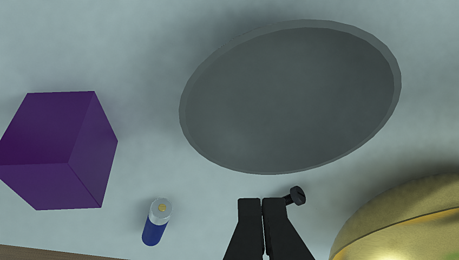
pixel (x=89, y=106) side-to-side offset from the gripper axis = Left by 83 mm.
left/right shift for the bowl located at (x=290, y=97) = Right by 19 mm.
fingertip-to-block lateral offset = Left by 89 mm.
the bowl located at (x=408, y=234) separation from fingertips = 260 mm.
the bolt ahead of fingertips along the gripper's pointing direction = 51 mm.
distance camera to the battery = 240 mm.
the bolt offset left or right of the jaws = Right by 38 mm.
